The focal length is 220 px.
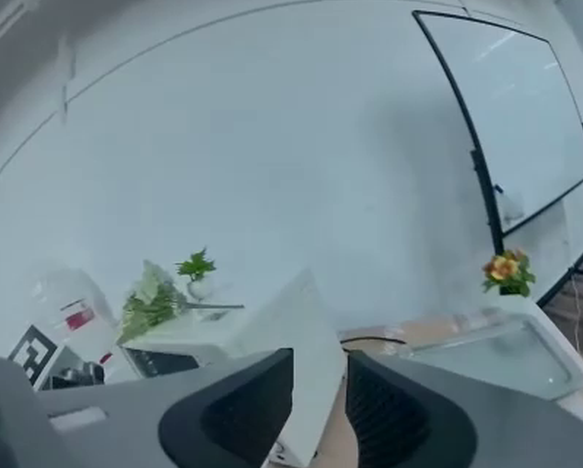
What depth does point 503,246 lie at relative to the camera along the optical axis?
22.33 inches

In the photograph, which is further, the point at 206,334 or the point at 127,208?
the point at 127,208

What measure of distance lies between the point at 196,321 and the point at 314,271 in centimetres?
60.3

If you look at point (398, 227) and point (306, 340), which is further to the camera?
point (398, 227)

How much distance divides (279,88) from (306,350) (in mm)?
948

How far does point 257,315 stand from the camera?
0.913ft

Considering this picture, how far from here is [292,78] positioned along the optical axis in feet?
2.76

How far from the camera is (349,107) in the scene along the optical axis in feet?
2.78

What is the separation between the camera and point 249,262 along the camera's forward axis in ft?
2.85

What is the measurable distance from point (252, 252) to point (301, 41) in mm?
962

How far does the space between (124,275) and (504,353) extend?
127.3 centimetres

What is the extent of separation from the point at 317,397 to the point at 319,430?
0.06 m

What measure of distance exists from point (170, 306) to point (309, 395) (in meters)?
0.29

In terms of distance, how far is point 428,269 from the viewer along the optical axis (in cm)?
87.7

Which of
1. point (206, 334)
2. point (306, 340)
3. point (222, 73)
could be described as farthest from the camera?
point (222, 73)

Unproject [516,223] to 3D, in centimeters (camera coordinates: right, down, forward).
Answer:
(81.4, -5.2, 56.4)

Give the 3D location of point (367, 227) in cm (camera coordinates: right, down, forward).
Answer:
(31.0, -2.9, 86.9)

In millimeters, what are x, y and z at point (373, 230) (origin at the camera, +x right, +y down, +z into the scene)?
(337, -17, 870)

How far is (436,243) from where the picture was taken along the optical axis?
87.3 centimetres

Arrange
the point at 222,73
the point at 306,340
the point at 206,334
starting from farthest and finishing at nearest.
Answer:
the point at 222,73 → the point at 306,340 → the point at 206,334

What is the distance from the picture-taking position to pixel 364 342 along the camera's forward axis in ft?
1.70

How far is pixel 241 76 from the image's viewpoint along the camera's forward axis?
2.747 feet

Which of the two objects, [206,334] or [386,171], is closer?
[206,334]
